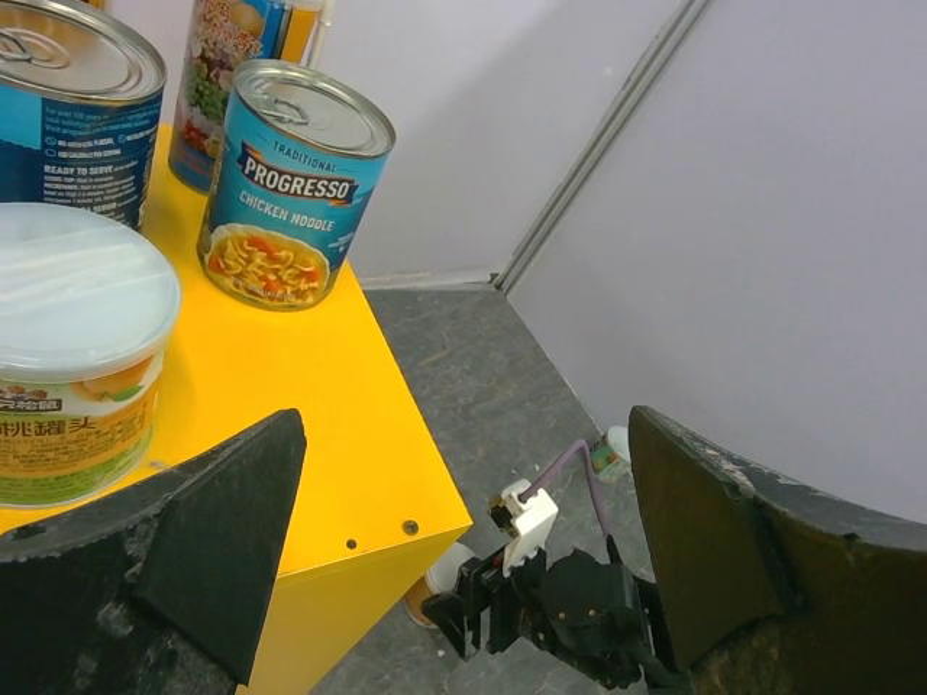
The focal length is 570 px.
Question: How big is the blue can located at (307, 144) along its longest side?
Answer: 13 centimeters

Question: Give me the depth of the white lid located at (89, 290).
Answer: 18 centimeters

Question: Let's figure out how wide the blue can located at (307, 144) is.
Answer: 8 centimeters

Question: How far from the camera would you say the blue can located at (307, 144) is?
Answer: 26 centimeters

